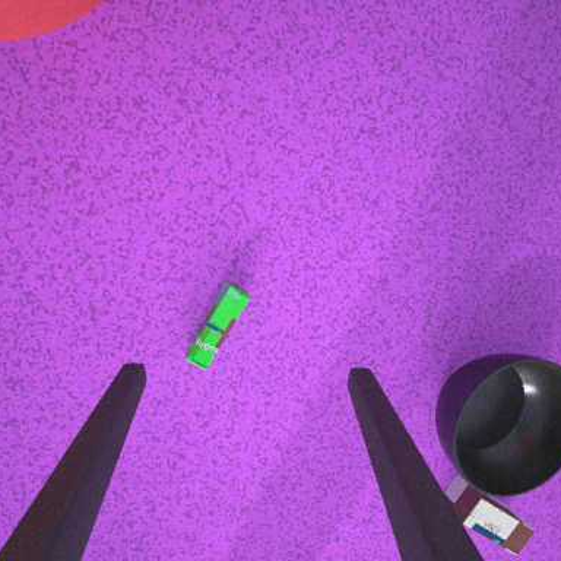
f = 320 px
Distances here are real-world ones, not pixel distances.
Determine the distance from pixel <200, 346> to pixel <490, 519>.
26.2 centimeters
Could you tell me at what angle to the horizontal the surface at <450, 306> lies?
0 degrees
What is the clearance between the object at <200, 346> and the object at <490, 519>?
23.2 centimeters
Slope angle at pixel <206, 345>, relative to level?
1 degree
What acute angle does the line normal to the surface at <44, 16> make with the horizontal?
7 degrees
